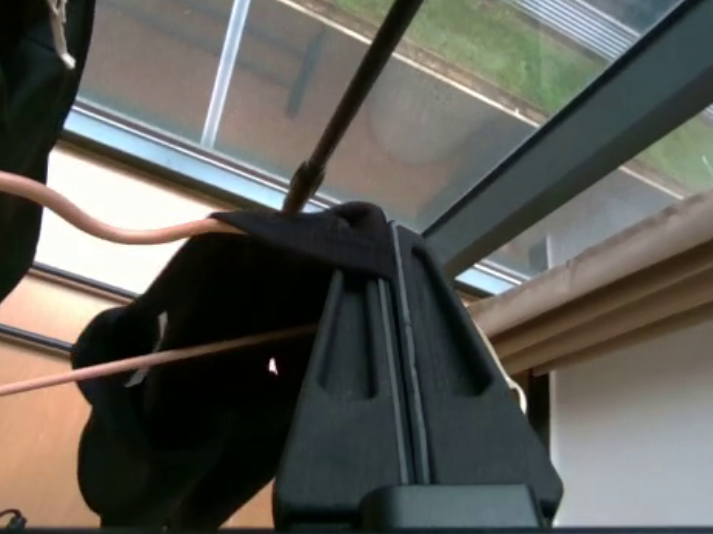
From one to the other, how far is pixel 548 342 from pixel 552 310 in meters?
0.13

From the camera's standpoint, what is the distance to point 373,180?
4.578ft

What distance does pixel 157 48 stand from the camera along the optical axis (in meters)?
1.12

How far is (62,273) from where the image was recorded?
3.645 feet

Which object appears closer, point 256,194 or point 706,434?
point 706,434

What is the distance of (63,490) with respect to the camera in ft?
3.17

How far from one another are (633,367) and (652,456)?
209mm

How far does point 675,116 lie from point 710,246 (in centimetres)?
25.3

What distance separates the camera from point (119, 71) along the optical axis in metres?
1.19

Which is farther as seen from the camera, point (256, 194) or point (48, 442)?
point (256, 194)

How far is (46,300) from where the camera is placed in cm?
107.9

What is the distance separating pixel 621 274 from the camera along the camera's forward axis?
1.02 m

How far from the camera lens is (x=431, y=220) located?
1.51 m

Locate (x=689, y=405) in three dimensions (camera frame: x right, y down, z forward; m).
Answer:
(0.688, 0.286, 1.046)

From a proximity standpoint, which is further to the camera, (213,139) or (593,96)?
(213,139)

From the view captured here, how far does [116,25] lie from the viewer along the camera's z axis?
1072 mm

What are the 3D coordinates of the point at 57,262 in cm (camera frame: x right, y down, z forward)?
(-67.5, -1.1, 111.7)

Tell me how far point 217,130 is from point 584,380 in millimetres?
1178

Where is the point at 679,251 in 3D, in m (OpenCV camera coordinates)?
(0.597, -0.029, 0.933)

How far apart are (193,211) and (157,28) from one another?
0.45m

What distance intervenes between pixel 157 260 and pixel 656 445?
1.21 m
